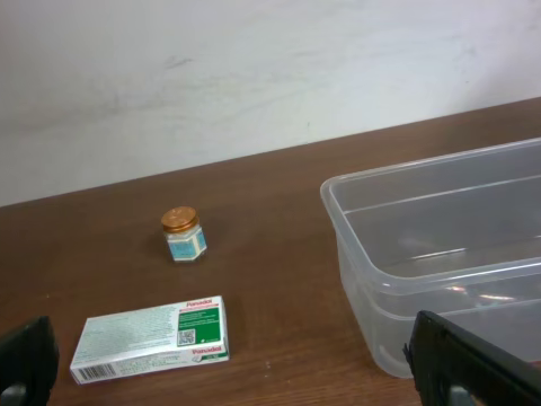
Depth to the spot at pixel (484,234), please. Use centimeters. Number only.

35.2

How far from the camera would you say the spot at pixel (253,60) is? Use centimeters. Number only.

56.4

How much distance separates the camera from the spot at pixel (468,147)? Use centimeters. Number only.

54.1

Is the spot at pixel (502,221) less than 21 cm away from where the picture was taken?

No.

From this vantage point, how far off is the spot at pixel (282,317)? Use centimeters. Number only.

32.1

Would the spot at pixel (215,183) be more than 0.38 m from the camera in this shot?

Yes.

